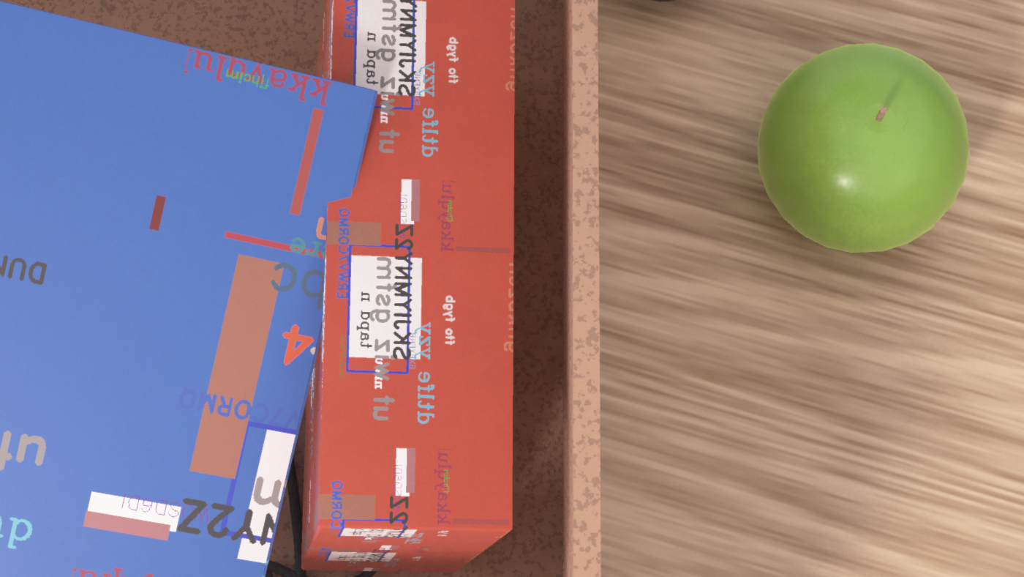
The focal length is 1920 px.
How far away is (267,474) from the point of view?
2.052 ft

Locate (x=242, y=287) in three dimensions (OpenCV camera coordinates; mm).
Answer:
(-86, 0, 614)

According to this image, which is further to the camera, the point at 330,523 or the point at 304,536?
the point at 304,536

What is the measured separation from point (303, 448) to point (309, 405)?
0.152 ft

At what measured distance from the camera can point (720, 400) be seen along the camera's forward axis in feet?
2.520

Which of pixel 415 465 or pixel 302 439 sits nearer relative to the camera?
pixel 415 465

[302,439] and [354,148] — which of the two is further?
[302,439]

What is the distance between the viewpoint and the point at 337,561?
2.309 feet

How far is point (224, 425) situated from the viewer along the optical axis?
0.620 meters

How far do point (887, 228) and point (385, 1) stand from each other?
21.9cm

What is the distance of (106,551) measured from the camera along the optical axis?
61.7cm

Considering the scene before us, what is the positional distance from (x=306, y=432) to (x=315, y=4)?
0.617 feet

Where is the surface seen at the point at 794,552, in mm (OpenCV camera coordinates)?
(111, 104, 754)

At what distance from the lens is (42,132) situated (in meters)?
0.592

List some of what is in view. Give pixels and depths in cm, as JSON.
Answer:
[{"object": "box", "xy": [417, 295], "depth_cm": 61.4}]

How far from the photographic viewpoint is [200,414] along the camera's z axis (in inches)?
24.31

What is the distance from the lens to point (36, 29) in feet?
1.927

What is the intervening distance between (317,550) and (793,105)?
0.806ft
